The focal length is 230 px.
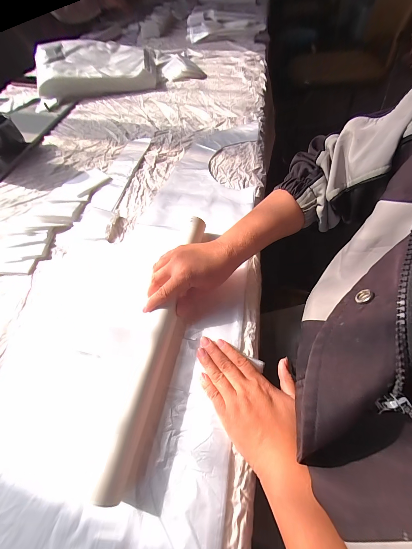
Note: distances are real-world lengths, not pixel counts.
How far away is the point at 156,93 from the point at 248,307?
78.7cm

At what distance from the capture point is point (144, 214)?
0.449 meters

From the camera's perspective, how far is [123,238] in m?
0.420

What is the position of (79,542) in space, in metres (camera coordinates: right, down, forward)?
(-0.119, 0.252, 0.217)

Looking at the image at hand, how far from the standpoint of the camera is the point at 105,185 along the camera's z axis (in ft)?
1.644

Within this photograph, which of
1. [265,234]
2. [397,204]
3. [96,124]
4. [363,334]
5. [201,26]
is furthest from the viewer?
[201,26]

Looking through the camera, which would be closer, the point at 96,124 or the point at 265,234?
the point at 265,234

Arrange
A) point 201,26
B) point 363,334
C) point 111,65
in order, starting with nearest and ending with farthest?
point 363,334
point 111,65
point 201,26

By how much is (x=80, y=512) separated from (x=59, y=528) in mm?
21

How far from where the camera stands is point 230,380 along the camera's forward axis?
269mm

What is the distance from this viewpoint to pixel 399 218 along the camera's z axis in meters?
0.194

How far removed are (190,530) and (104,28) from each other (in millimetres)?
1931

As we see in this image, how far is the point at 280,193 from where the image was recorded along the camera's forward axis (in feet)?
1.076

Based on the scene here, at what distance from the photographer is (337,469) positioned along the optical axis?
0.577 feet

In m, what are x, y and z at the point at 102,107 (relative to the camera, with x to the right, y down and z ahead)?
(-0.324, -0.522, 0.719)

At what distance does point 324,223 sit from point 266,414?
257 mm

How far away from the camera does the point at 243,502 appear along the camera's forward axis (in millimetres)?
230

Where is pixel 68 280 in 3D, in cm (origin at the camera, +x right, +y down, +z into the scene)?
(-22.9, 0.9, 38.5)

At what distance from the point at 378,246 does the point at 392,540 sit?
206 mm

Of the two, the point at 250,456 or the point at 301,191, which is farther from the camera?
the point at 301,191

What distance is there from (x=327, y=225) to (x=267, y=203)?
0.094 meters

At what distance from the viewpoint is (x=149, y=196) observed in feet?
1.577
